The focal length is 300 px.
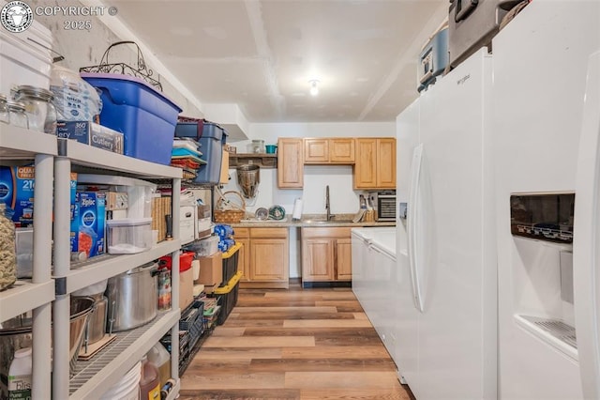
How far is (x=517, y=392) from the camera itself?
865mm

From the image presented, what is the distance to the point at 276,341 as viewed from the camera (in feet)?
8.21

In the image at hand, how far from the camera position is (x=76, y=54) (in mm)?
1681

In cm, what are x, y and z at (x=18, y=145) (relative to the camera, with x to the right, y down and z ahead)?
(-67, -13, 71)

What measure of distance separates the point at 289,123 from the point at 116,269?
155 inches

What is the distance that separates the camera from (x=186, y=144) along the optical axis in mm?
2006

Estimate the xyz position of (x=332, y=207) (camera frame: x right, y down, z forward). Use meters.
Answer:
(0.50, 0.12, 4.70)

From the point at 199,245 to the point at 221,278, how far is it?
42 centimetres

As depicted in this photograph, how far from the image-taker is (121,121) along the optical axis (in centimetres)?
130

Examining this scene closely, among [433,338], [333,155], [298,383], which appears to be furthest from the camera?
[333,155]

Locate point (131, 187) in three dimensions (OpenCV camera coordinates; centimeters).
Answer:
(-78, -6, 140)

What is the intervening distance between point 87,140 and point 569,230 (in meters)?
1.41

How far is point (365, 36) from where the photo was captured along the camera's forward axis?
227 centimetres

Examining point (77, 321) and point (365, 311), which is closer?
point (77, 321)

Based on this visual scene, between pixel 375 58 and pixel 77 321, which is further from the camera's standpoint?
pixel 375 58

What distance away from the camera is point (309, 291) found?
3949 millimetres

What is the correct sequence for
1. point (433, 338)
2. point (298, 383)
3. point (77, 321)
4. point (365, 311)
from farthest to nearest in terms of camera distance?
point (365, 311) → point (298, 383) → point (433, 338) → point (77, 321)

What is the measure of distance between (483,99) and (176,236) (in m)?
1.55

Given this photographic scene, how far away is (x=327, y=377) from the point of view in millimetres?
1996

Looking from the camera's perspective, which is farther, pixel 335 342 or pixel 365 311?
pixel 365 311

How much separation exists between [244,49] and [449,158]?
6.32 ft

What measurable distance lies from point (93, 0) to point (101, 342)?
1899 millimetres

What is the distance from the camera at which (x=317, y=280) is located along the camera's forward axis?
4.07m
